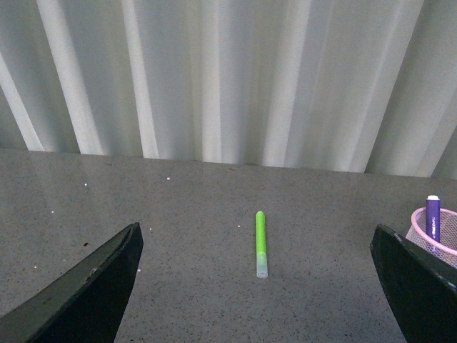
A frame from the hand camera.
Quick check: fingertips to the purple pen, along the approach axis, how far? Give it in m. Around 0.220 meters to go.
Side of the purple pen with respect to the end effector: left or right? It's right for the purple pen.
